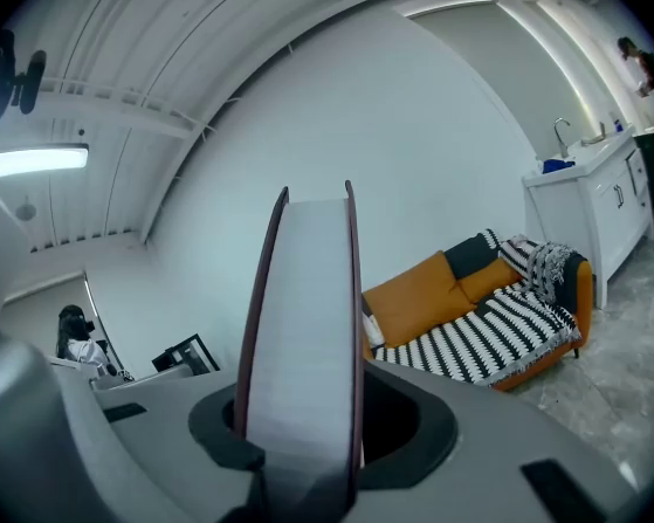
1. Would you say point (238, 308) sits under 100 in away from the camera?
Yes
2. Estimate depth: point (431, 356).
26.1 in
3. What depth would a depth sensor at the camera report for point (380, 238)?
43.9 in
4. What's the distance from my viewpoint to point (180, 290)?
76.4 in
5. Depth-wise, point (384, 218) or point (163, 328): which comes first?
Point (384, 218)
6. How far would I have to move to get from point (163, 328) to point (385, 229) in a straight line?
126.3 in
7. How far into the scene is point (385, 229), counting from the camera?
43.2 in
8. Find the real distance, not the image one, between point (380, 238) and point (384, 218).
5.1 in
